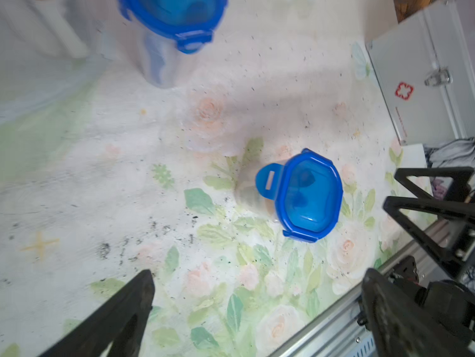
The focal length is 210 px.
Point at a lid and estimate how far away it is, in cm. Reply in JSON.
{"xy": [303, 185], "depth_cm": 22.1}
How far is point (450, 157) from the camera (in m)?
0.589
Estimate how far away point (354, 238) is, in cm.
44.5
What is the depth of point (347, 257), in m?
0.433
